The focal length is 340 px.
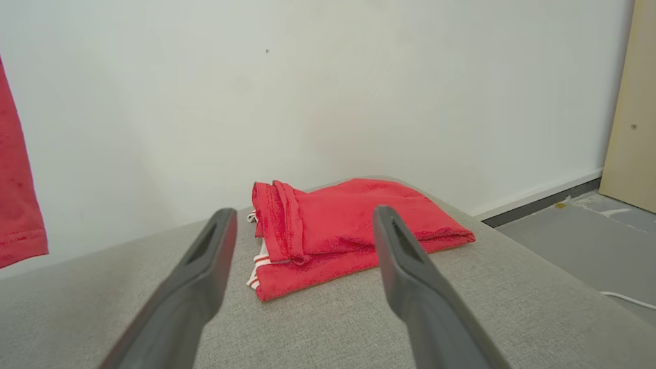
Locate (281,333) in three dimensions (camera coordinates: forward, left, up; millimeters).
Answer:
(252, 35, -115)

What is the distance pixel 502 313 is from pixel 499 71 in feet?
2.13

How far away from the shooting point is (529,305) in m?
0.26

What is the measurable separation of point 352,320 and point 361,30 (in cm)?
53.4

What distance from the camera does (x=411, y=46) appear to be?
0.67 m

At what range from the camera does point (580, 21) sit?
2.594 ft

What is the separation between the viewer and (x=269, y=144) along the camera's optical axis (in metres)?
0.63

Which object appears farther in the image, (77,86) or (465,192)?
(465,192)

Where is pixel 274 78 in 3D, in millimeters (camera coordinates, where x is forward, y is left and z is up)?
(601, 92, 184)

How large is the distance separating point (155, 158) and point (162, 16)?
0.22 metres

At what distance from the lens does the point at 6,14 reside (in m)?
0.45

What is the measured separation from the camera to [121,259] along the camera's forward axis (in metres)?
0.38

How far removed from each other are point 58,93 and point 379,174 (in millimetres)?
577

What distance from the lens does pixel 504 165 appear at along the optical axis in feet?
2.76

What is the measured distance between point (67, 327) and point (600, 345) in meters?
0.41

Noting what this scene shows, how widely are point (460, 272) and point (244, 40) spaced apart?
487 mm

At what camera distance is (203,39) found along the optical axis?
0.55 metres

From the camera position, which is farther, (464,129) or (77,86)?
(464,129)

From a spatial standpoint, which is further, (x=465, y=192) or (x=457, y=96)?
(x=465, y=192)

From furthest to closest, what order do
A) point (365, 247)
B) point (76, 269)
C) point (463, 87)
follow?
point (463, 87), point (76, 269), point (365, 247)

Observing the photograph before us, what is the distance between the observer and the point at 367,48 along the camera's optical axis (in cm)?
64.2

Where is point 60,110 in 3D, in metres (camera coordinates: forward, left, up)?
(0.506, 0.409, 0.114)

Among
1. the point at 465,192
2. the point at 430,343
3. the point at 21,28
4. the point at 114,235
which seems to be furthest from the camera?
the point at 465,192
